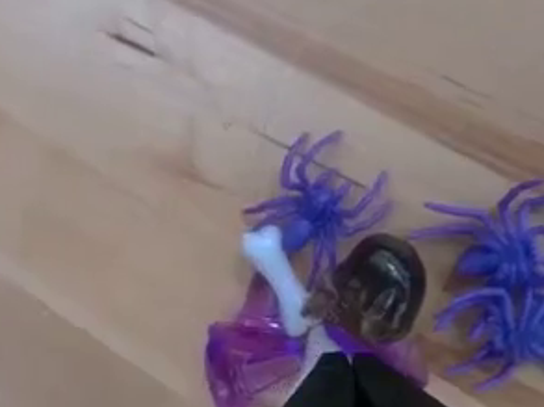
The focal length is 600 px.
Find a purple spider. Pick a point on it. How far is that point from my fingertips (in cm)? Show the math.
Where the fingertips would meet: at (357, 377), depth: about 10.9 cm
Purple spider: at (307, 210), depth: about 12.9 cm
Ahead = object depth - fingertip depth = 12.9 - 10.9 = 2.0 cm
Right of the fingertips: about -0.9 cm
Down from the fingertips: about -3.2 cm
Straight-line distance = sqrt(ahead^2 + right^2 + down^2) = sqrt(2.0^2 + (-0.9)^2 + (-3.2)^2) = 3.9 cm
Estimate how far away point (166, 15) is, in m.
0.131
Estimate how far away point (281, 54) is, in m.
0.124
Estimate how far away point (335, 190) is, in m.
0.127
